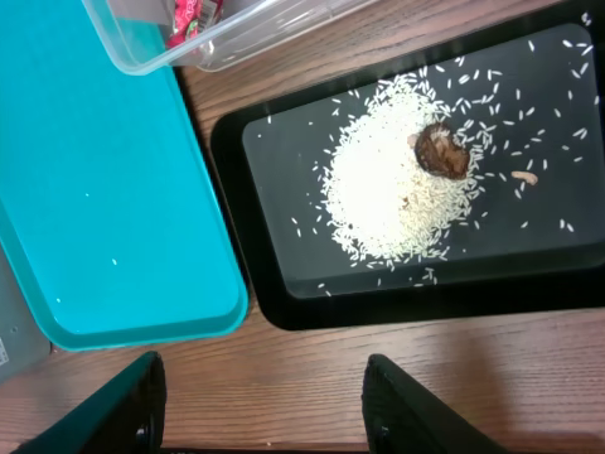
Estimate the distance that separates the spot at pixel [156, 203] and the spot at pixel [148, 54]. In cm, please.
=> Around 16 centimetres
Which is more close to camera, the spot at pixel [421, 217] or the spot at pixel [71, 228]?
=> The spot at pixel [421, 217]
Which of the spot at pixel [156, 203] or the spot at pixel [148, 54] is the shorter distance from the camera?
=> The spot at pixel [148, 54]
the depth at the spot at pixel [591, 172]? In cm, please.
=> Around 29 centimetres
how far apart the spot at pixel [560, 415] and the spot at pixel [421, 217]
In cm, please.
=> Around 20 centimetres
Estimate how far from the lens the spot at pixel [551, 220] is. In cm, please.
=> Around 31 centimetres
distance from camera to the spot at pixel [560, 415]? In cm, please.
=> Around 35 centimetres
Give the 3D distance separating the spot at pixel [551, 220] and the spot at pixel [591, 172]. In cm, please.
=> Around 4 centimetres
